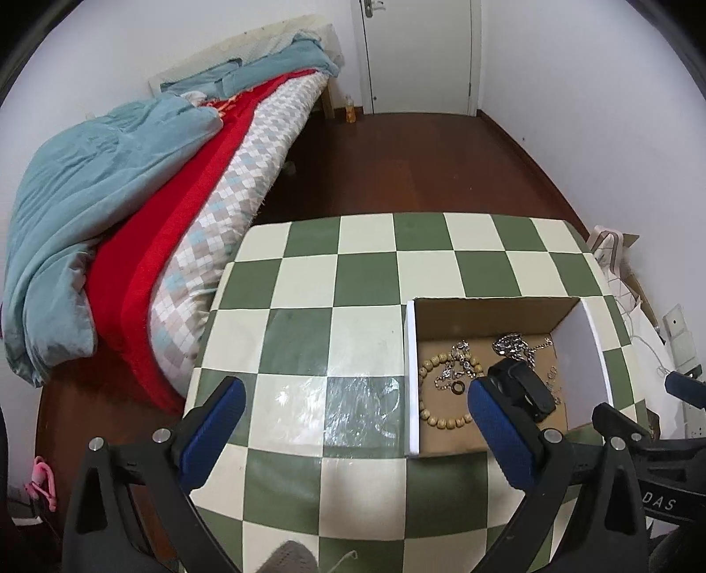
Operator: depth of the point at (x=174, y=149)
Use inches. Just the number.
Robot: 18.4
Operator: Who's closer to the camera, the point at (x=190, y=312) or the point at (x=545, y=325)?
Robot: point at (x=545, y=325)
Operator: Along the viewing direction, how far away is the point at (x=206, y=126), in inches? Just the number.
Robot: 21.8
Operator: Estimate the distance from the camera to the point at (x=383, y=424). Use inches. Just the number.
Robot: 8.9
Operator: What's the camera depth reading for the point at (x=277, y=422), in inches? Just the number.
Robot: 9.2
